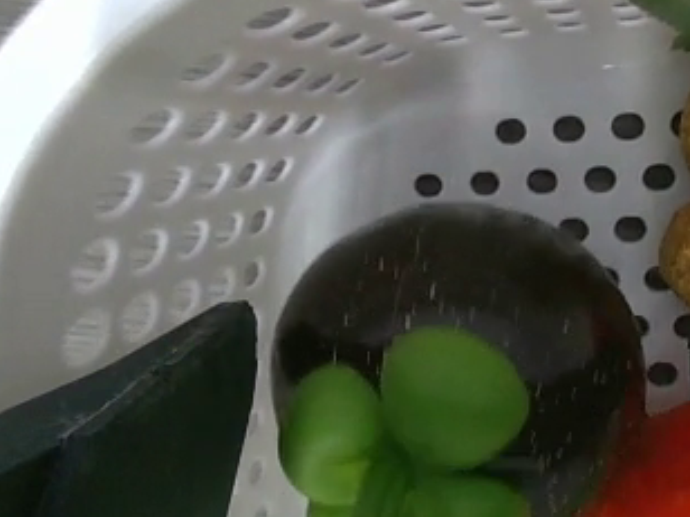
**What distance is point (28, 444) from the camera at?
A. 44 millimetres
B. 10 millimetres
C. 21 millimetres
D. 93 millimetres**
D

**Tell me which of point (308, 321) and point (296, 153) sits nearer to the lens.
A. point (308, 321)
B. point (296, 153)**
A

**Identify whichever of point (292, 16) and point (482, 23) lies farther from the camera.
A. point (482, 23)
B. point (292, 16)**
A

**Is it the case that point (155, 200) is closer to the camera than point (310, 171)?
A. No
B. Yes**
B

**Give me the direct distance from point (28, 444) to point (310, 171).
A. 99 millimetres
B. 63 millimetres**
A

**Distance between point (155, 200) and point (296, 153) please
A. 12 millimetres
B. 6 millimetres
C. 42 millimetres
D. 22 millimetres**
C

**how far is point (482, 23) from point (292, 16) in real life
A. 68 millimetres
B. 42 millimetres**
B

